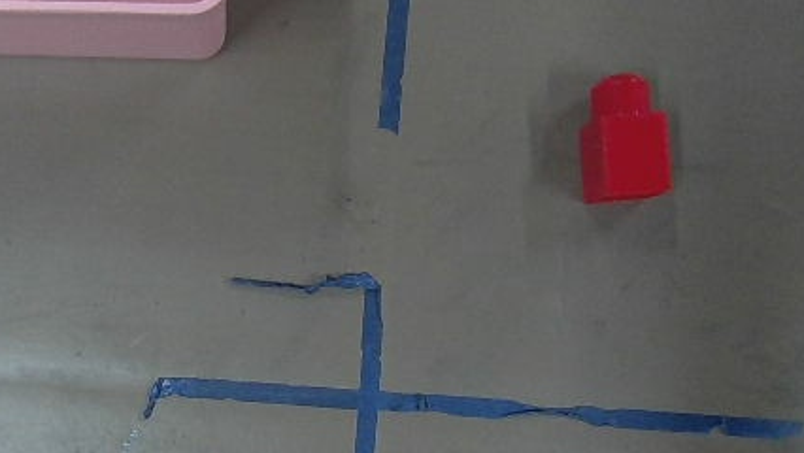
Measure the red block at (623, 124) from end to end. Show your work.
Actual size ≈ 5.9 cm
Endpoints: (619, 74), (629, 198)
Size in pixels = √((629 − 619)² + (198 − 74)²) = 124 px
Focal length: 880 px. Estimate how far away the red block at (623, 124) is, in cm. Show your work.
Distance from the camera = focal length × actual size / size in pixels = 880 × 5.9 / 124 = 41.9 cm
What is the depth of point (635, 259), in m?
0.439
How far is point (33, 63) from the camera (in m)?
0.433
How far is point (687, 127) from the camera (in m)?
0.435
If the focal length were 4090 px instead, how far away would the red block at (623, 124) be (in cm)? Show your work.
Distance from the camera = focal length × actual size / size in pixels = 4090 × 5.9 / 124 = 194.6 cm
